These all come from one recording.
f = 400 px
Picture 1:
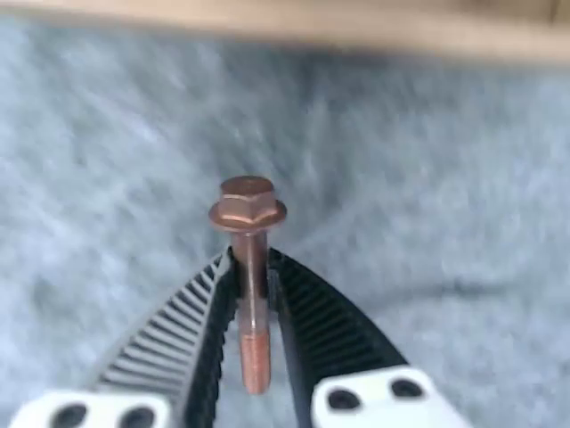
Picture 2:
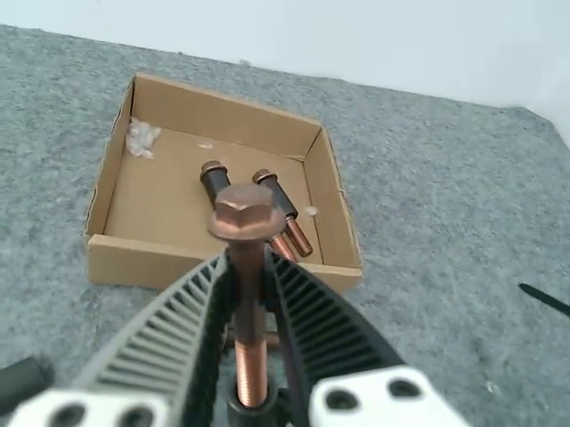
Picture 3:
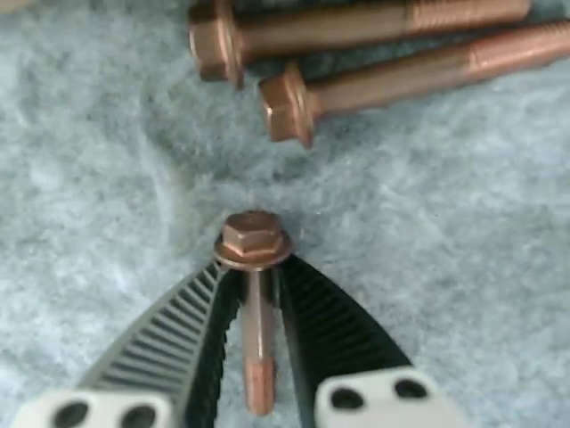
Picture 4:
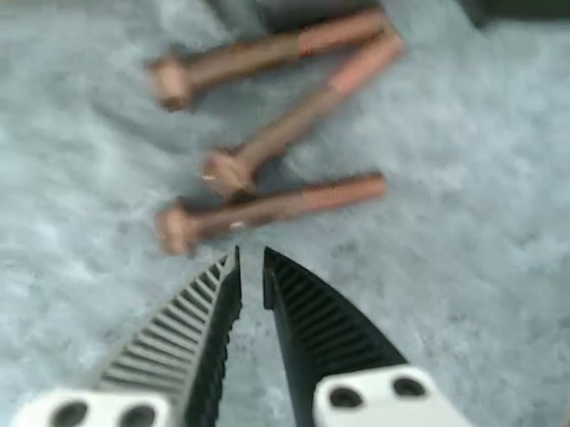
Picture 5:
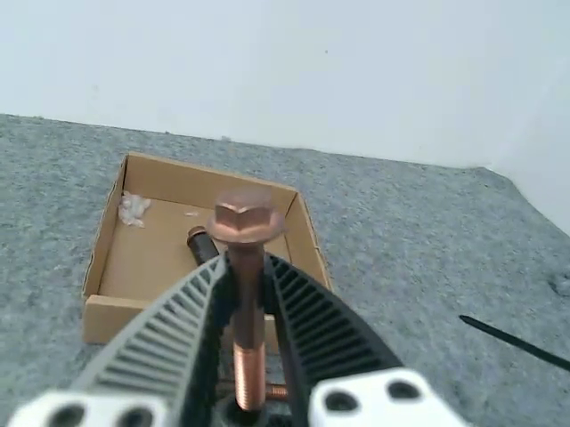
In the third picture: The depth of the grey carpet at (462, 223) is 12.7 cm.
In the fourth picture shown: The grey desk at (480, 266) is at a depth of 12.8 cm.
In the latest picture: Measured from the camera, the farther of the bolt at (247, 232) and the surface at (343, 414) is the bolt at (247, 232).
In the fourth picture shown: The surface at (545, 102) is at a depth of 11.4 cm.
